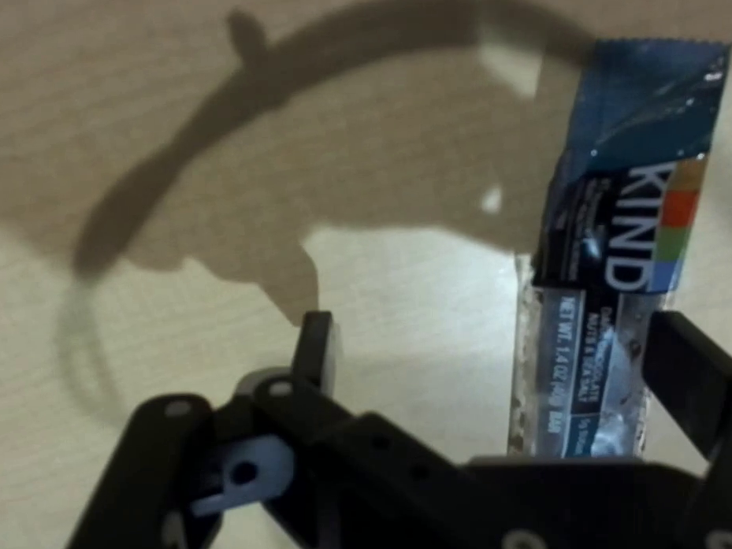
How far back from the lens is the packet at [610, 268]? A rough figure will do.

Around 15 cm.

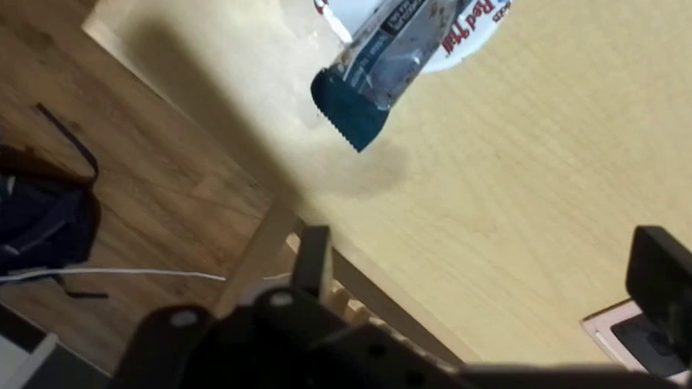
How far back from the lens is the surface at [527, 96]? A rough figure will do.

Around 36 cm.

